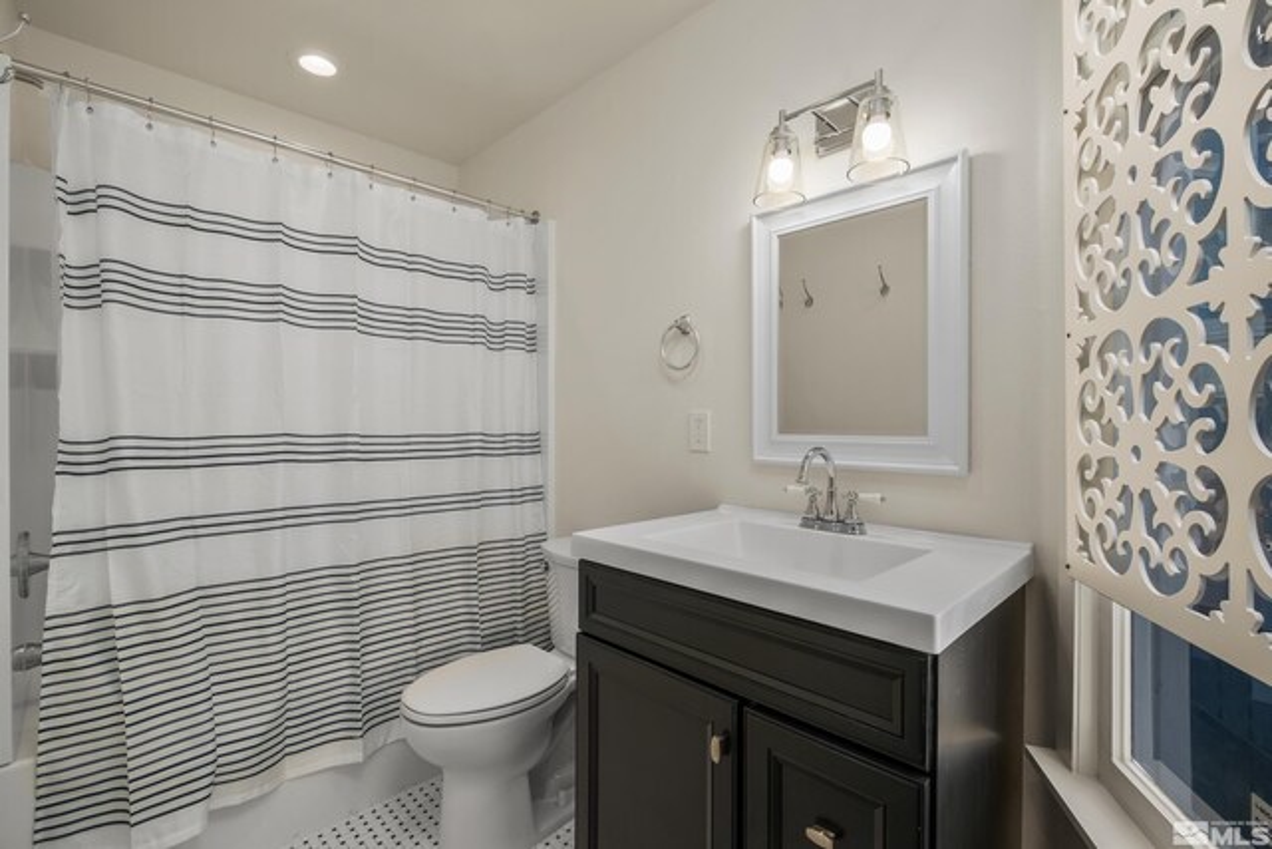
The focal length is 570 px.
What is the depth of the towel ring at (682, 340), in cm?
181.7
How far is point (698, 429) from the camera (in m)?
1.764
